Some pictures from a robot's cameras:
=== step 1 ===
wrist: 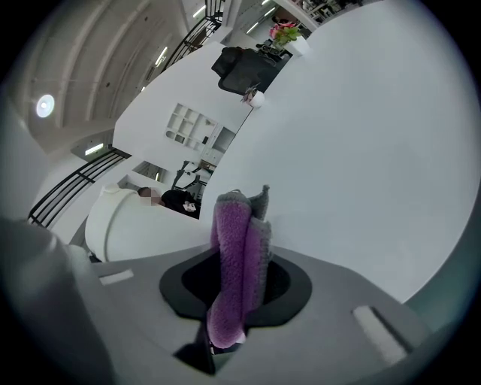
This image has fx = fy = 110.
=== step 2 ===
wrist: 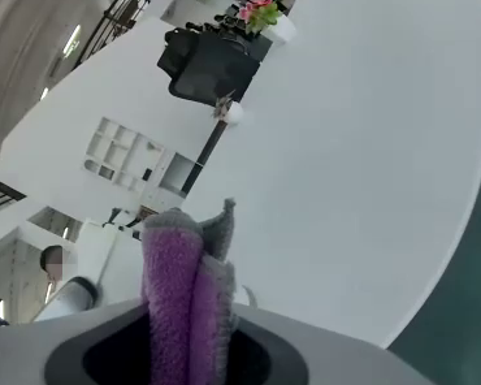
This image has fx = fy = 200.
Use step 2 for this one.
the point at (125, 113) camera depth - 2.79 m
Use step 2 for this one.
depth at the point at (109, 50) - 2.48 m
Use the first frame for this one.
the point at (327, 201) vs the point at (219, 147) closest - the point at (327, 201)
